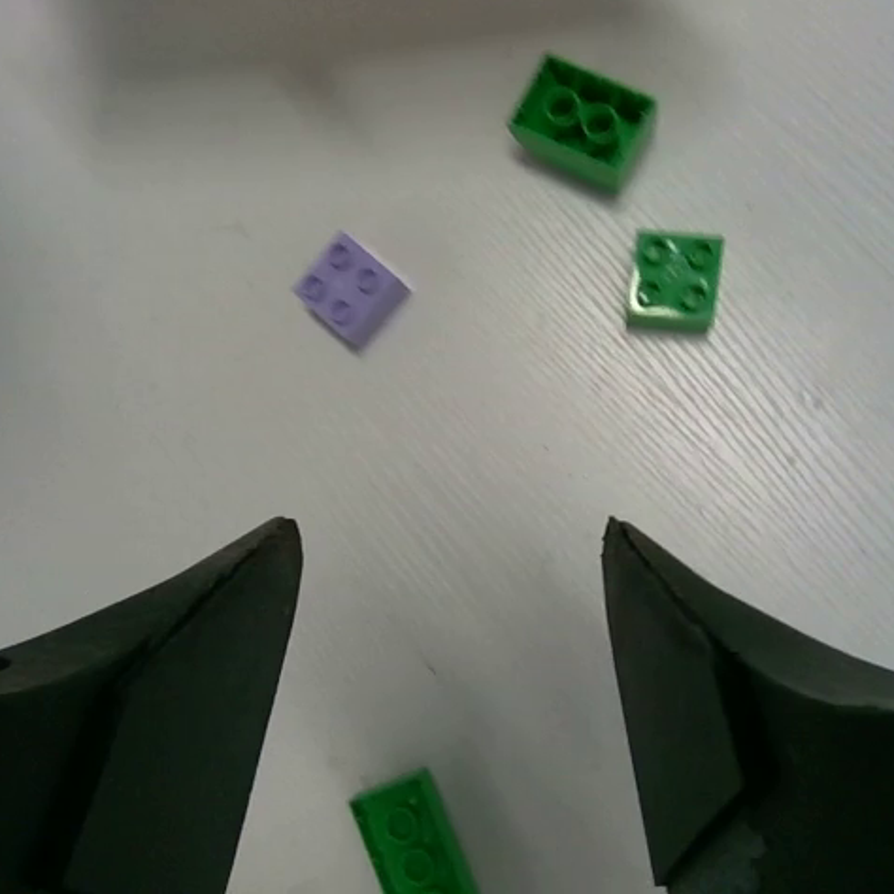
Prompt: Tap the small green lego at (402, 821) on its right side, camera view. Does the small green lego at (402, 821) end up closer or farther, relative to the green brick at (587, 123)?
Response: farther

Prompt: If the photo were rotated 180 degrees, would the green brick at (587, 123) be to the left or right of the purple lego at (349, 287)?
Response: left

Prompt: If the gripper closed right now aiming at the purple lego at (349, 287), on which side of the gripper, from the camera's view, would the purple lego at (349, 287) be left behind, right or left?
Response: left

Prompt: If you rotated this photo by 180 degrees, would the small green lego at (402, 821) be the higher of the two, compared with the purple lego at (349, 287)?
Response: yes

